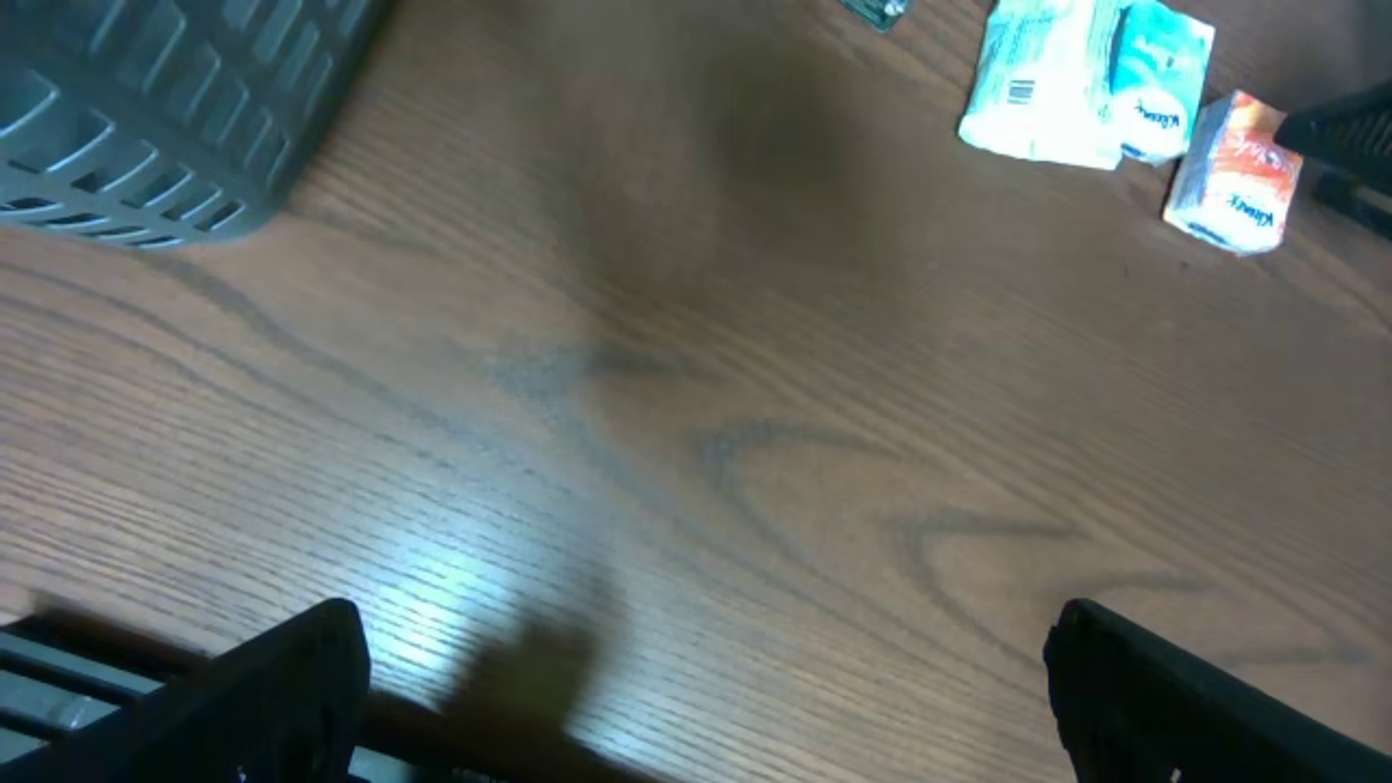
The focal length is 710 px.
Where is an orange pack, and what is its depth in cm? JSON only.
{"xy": [1236, 179], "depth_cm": 37.3}
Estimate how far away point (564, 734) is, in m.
0.32
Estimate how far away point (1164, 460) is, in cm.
39.3
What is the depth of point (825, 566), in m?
0.35
